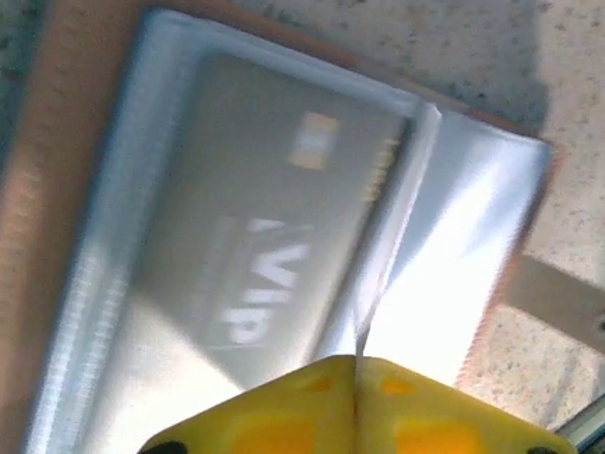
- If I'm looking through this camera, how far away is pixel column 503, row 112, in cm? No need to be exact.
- 16 cm.
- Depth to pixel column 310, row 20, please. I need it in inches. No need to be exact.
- About 4 in.
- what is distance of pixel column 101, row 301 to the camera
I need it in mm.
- Depth: 104 mm.
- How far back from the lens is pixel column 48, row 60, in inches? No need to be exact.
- 3 in, roughly.
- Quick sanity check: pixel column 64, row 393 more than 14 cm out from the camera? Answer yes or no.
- no
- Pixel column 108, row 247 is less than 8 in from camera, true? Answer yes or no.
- yes
